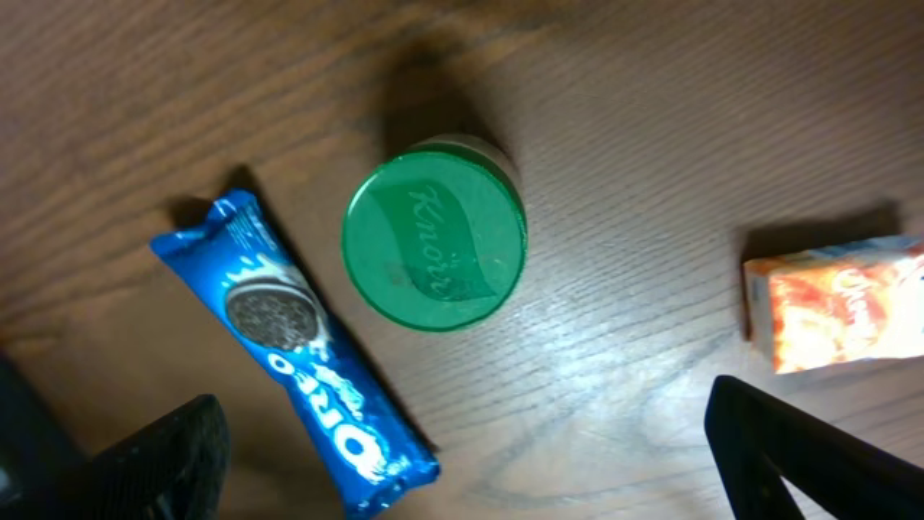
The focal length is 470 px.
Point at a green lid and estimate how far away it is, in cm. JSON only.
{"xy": [435, 223], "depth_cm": 15.9}
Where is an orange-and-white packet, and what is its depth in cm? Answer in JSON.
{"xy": [835, 296], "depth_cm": 21.0}
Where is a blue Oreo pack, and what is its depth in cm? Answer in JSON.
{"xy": [225, 254], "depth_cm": 23.4}
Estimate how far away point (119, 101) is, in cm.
24.2
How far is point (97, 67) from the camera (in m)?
0.237
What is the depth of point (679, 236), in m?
0.237
